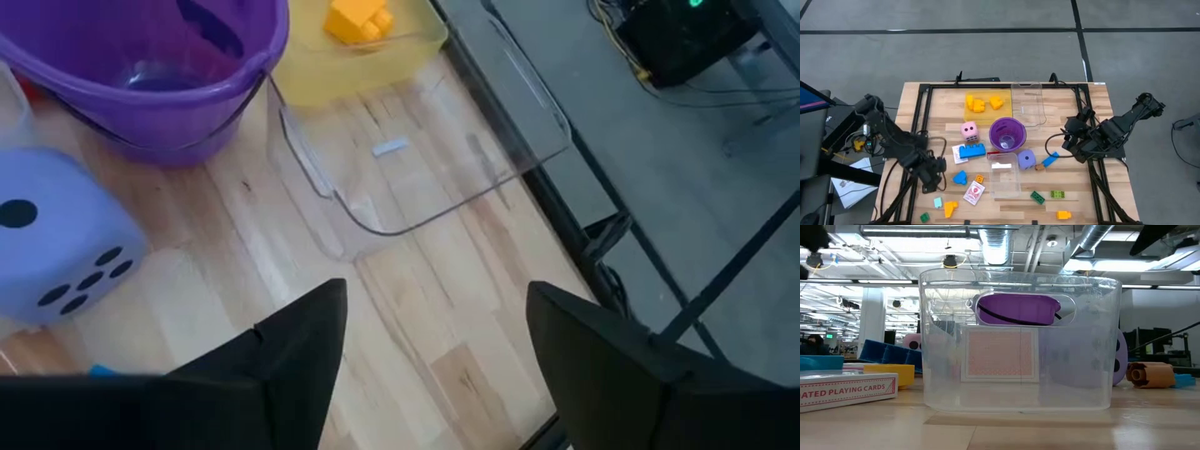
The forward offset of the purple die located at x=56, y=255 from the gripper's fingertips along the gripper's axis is 0.103 m.
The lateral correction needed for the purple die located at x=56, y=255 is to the left.
